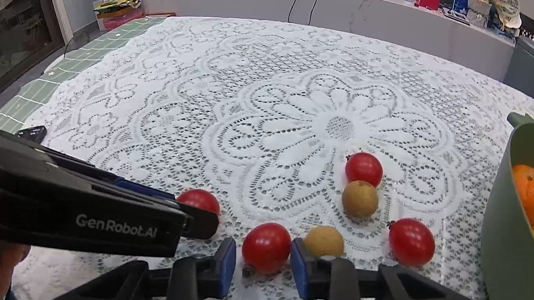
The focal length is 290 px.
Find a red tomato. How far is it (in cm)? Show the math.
Pixel: (265, 249)
Edge pixels: (254, 267), (281, 225)
Size in pixels = sqrt((281 - 254)^2 + (267 - 225)^2) = 50 px
Real size ≈ 2.9 cm
Distance from the camera = focal length * real size / size in pixels = 290 * 2.9 / 50 = 16.8 cm
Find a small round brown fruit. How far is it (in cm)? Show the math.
Pixel: (359, 196)
Edge pixels: (341, 199), (378, 199)
Size in pixels = 378 - 341 = 37 px
Real size ≈ 2.6 cm
Distance from the camera = focal length * real size / size in pixels = 290 * 2.6 / 37 = 20.4 cm
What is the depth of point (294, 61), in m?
0.374
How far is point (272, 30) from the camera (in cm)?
46.7
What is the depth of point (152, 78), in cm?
36.3
